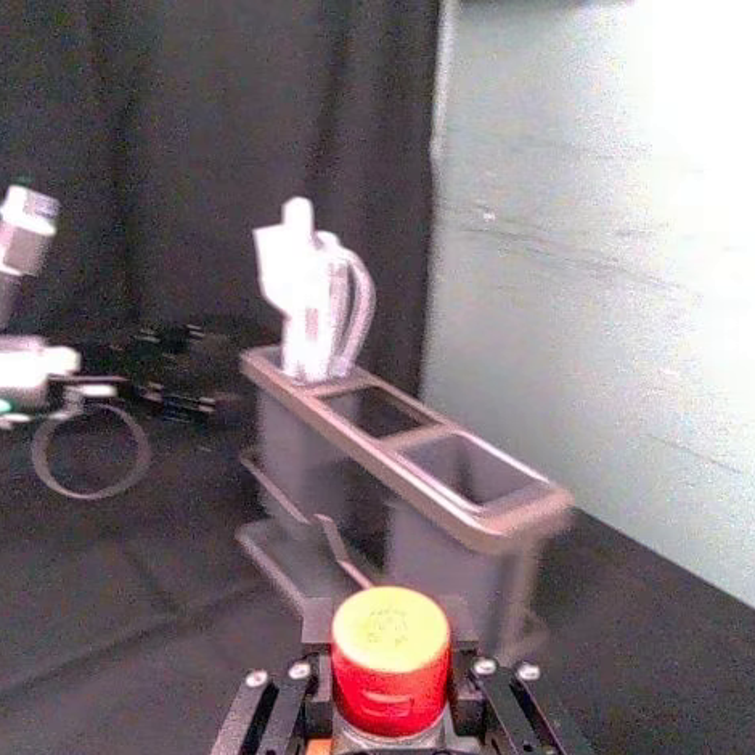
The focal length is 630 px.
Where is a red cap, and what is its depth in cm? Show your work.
Pixel: (391, 651)
Edge pixels: (391, 587), (391, 734)
Span in the image = 734 - 587 = 147 px
Actual span ~ 2.6 cm
Distance from the camera = focal length * actual span / span in the image = 630 * 2.6 / 147 = 11.1 cm
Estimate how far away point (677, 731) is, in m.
0.366
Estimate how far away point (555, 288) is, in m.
0.888
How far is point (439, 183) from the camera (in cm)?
102.2
